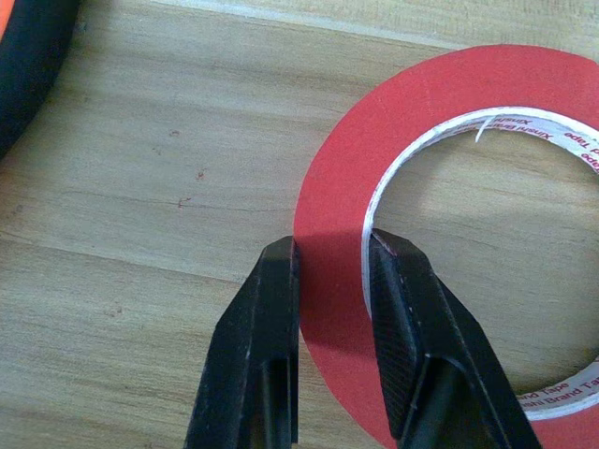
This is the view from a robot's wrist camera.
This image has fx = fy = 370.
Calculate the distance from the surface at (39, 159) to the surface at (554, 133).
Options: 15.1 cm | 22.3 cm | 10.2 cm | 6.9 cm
15.1 cm
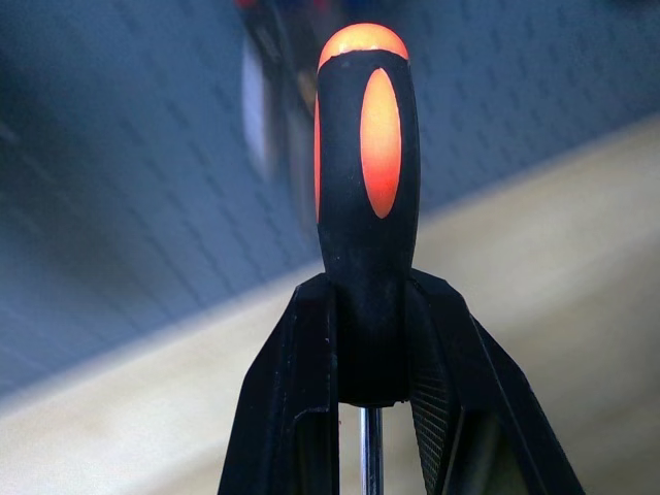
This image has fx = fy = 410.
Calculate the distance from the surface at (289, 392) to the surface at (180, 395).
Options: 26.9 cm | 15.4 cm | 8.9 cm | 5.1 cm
26.9 cm
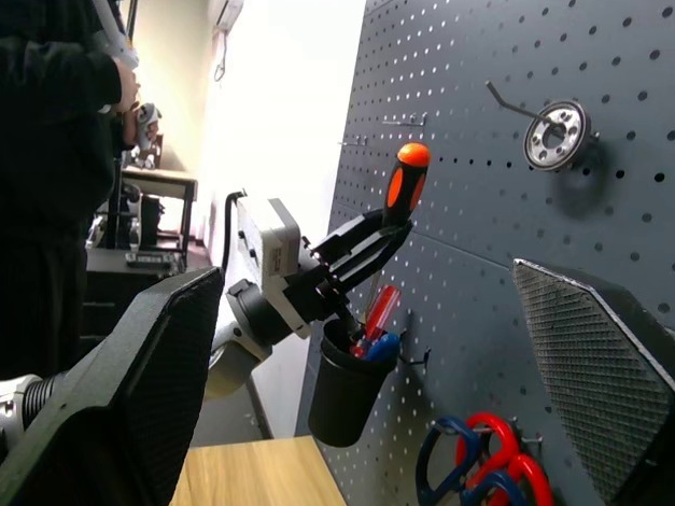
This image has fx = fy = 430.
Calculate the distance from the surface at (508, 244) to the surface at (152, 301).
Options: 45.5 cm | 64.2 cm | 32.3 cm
32.3 cm
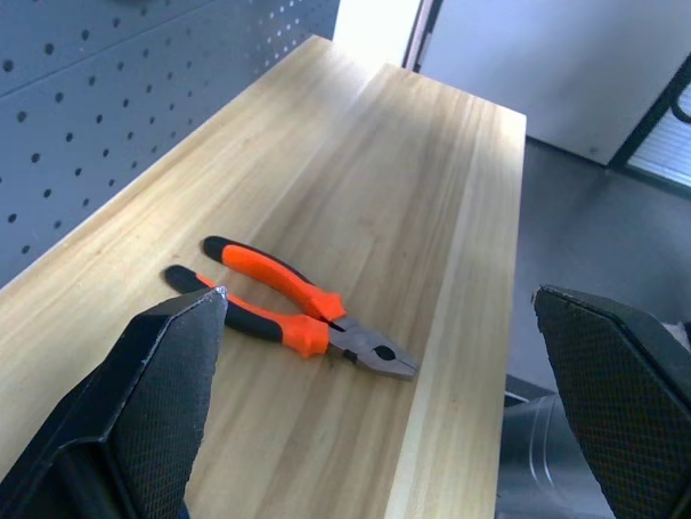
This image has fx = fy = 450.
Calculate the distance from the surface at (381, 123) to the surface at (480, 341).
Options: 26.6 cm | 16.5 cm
26.6 cm
